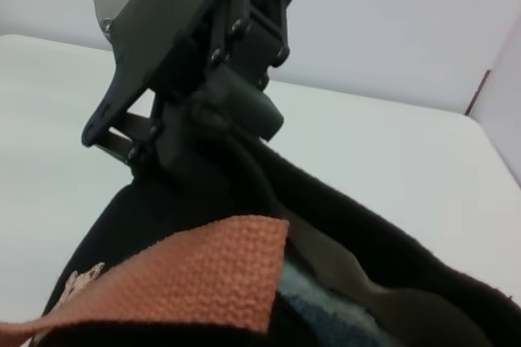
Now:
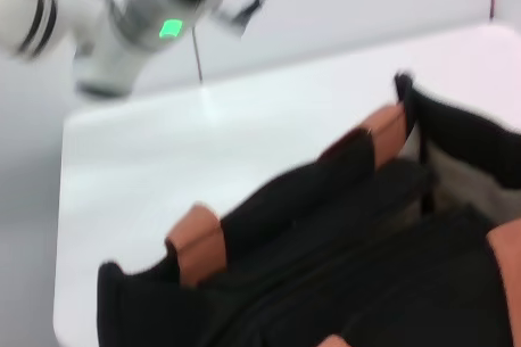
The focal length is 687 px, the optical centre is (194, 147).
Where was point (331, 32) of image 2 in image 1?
[310, 61]
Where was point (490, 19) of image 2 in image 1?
[465, 114]
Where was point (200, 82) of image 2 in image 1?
hidden
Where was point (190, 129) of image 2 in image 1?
hidden
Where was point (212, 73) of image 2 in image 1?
hidden
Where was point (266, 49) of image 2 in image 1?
hidden
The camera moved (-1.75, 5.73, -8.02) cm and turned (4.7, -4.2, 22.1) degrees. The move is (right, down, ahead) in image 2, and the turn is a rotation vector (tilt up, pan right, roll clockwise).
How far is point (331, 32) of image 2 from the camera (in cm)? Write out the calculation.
Match in image 1: (310, 61)
Lens distortion: small
Without the rotation = (310, 61) rotated by (-4.7, 4.2, -22.1) degrees = (329, 69)
Disparity in y = 69 − 32 = 37 px
Pixels from centre = 69 − 147 = -78 px
Depth = (focal length × move down − pixels from centre × move ahead) / disparity = (687 × 5.73 − (-78) × (-8.02)) / 37 = (3936.51 − 625.56) / 37 = 3310.95 / 37 = 89.5 cm
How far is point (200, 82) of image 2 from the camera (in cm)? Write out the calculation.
Match in image 1: hidden, so can't triangulate
Estimated depth ≈ 90.1 cm
